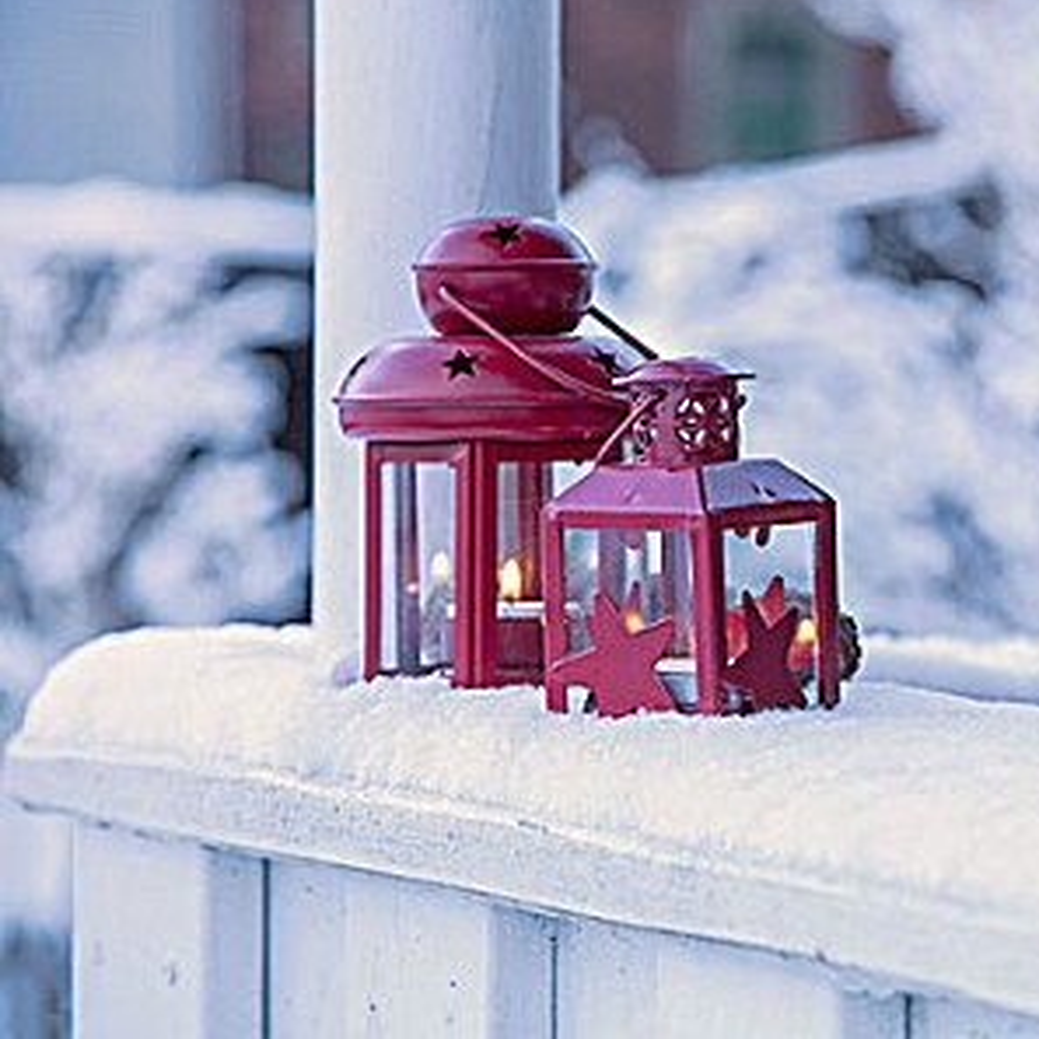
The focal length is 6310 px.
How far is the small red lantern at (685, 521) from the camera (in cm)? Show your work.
Opposite edges: (692, 357), (692, 712)
Physical size ≈ 15.7 cm
Apparent size = 712 − 357 = 355 px
Distance from the camera = focal length × physical size / apparent size = 6310 × 15.7 / 355 = 279.1 cm
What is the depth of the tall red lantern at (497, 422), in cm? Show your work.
Opposite edges: (483, 216), (483, 688)
Physical size ≈ 21.5 cm
Apparent size = 688 − 216 = 472 px
Distance from the camera = focal length × physical size / apparent size = 6310 × 21.5 / 472 = 287.4 cm
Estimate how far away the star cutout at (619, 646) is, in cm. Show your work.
Opposite edges: (548, 689), (668, 689)
Physical size ≈ 5.3 cm
Apparent size = 668 − 548 = 120 px
Distance from the camera = focal length × physical size / apparent size = 6310 × 5.3 / 120 = 278.7 cm
